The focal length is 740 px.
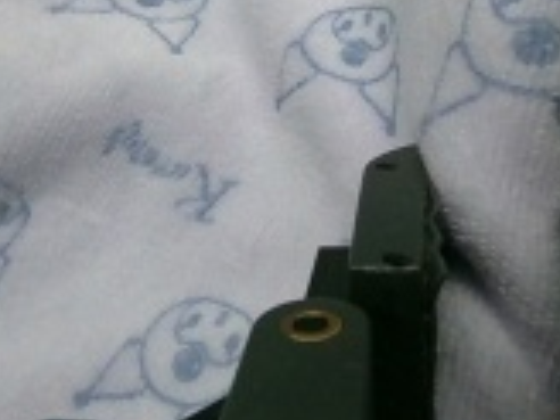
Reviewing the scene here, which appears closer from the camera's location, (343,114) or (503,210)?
(503,210)

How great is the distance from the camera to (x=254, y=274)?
10.2cm

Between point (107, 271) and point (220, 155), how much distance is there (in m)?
0.023

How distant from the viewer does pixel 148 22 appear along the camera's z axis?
135 millimetres

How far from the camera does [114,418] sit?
9.9cm

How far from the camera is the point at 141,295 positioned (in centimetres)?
10.6

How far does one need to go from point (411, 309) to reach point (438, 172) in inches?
0.92

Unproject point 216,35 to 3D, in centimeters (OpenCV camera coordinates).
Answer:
(-1.1, -3.1, 13.3)

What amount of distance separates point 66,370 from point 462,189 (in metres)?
0.056

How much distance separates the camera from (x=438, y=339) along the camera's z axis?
0.089 meters

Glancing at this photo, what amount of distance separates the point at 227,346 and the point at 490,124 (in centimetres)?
4.4

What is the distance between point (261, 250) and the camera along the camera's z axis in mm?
103

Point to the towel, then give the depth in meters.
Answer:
(49, 175), 0.117 meters

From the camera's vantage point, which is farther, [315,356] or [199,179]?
[199,179]

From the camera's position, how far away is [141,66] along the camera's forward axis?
0.412ft

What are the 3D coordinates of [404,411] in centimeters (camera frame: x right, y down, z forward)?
(1.3, 2.1, 7.7)

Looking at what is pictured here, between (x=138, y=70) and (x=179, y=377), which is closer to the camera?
(x=179, y=377)

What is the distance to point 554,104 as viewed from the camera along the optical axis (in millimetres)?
85
